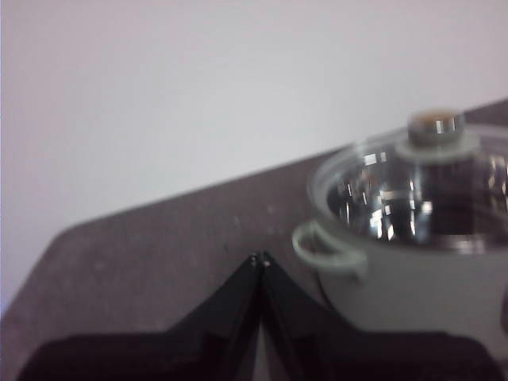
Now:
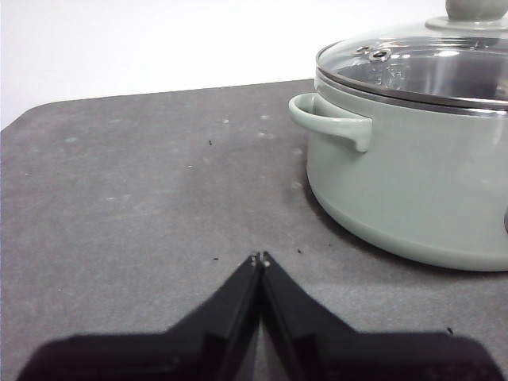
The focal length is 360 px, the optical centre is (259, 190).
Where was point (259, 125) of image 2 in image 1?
[268, 219]
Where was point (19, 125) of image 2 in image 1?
[49, 255]
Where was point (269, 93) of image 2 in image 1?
[271, 181]
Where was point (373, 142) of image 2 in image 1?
[370, 272]
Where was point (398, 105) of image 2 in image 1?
[384, 245]
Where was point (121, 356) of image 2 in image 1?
on the gripper
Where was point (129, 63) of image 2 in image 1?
[141, 176]
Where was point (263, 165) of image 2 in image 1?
hidden
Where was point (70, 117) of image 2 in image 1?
[94, 239]
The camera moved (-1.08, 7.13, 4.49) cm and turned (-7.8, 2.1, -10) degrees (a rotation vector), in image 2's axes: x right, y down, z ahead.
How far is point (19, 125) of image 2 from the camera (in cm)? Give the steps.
Match in image 1: (49, 255)
Lens distortion: small
Corrected for the turn = (49, 255) rotated by (7.8, -2.1, 10) degrees = (29, 168)
Disparity in y = 168 - 125 = 43 px
Pixels from centre = 168 - 190 = -22 px
Depth = (focal length * move down - pixels from centre * move ahead) / disparity = (360 * 7.13 - (-22) * 4.49) / 43 = (2566.8 - (-98.78)) / 43 = 2665.58 / 43 = 62.0 cm
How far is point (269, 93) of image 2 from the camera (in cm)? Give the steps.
Match in image 1: (271, 181)
Lens distortion: small
Corrected for the turn = (271, 181) rotated by (7.8, -2.1, 10) degrees = (264, 133)
Disparity in y = 133 - 93 = 40 px
Pixels from centre = 133 - 190 = -57 px
Depth = (focal length * move down - pixels from centre * move ahead) / disparity = (360 * 7.13 - (-57) * 4.49) / 40 = (2566.8 - (-255.93)) / 40 = 2822.73 / 40 = 70.6 cm
